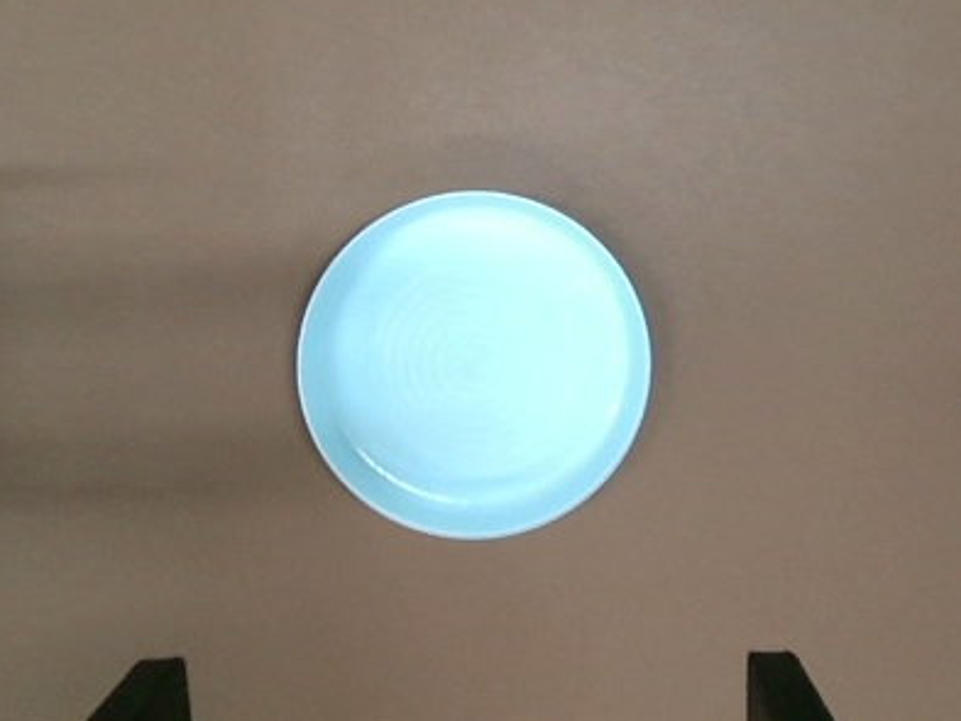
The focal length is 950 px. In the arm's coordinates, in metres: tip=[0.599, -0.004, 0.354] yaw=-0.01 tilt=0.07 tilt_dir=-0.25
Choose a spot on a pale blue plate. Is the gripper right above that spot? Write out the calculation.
Pale blue plate: pixel (473, 348)
Spot straight below the gripper: (462, 355)
Error right in the picture: about 0.006 m
Error up in the picture: about 0.004 m
Picture right, in the arm's axes = (cos(yaw), sin(yaw)) = (cos(-0.01), sin(-0.01)) = (1.000, -0.010)
Picture up, in the arm's axes = (-sin(yaw), cos(yaw)) = (0.010, 1.000)
Move = error right * picture right + error up * picture up = 0.006 * (1.000, -0.010) + 0.004 * (0.010, 1.000) = (0.006, 0.004) m
Target = tip + move = (0.599, -0.004) + (0.006, 0.004) = (0.605, 0.000) m
Distance to move = sqrt(0.006^2 + 0.004^2) = 0.007 m
Lined up (within 0.02 m)? 0.007 < 0.02, so yes
